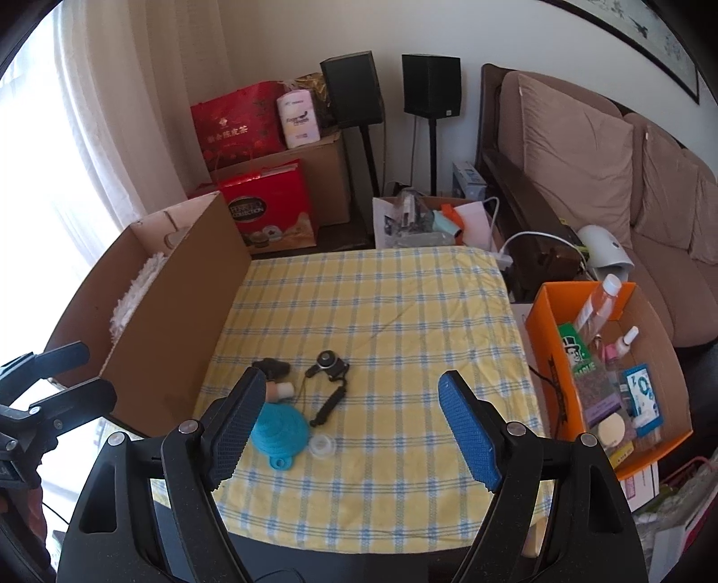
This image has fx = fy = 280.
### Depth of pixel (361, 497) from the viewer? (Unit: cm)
20.5 centimeters

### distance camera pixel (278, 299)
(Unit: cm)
39.6 centimeters

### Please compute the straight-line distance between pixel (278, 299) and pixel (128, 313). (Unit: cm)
27.0 centimeters

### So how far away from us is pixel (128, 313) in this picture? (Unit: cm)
35.0 centimeters

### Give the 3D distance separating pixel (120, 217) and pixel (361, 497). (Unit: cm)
60.9 centimeters

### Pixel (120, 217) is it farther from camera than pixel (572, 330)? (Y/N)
Y

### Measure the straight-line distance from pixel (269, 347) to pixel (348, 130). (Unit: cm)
84.9 centimeters

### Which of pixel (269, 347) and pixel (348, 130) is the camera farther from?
Pixel (348, 130)

